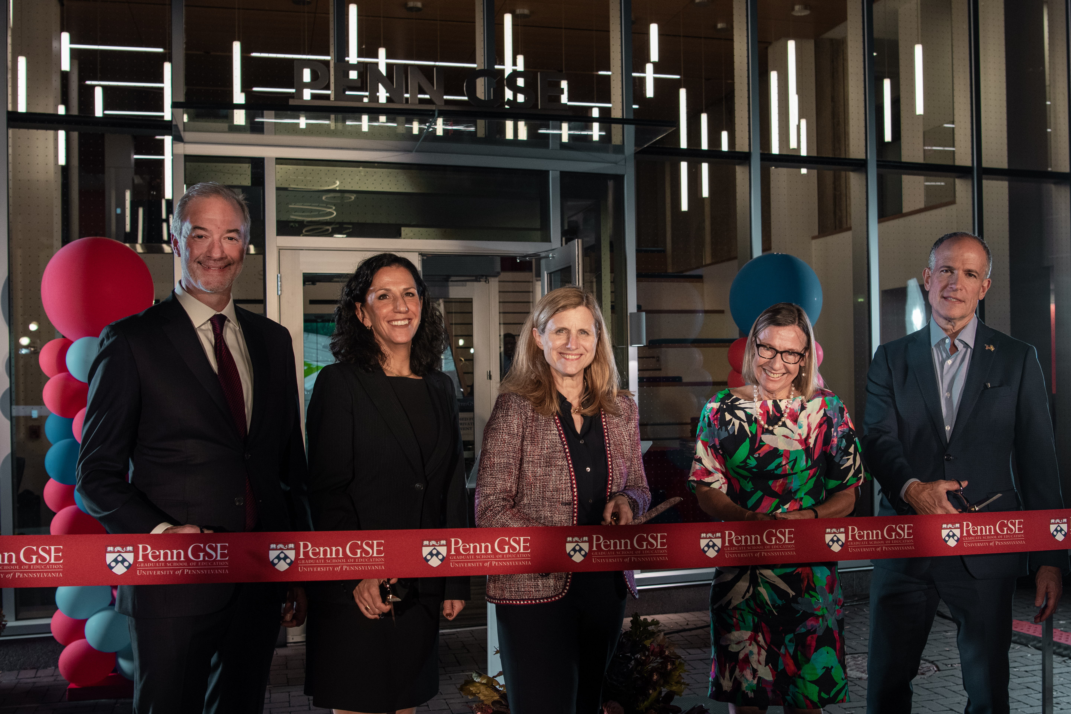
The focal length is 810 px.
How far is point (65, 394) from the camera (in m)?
3.80
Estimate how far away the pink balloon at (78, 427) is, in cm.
368.2
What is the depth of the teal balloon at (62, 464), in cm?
376.0
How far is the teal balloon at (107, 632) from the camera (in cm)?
378.9
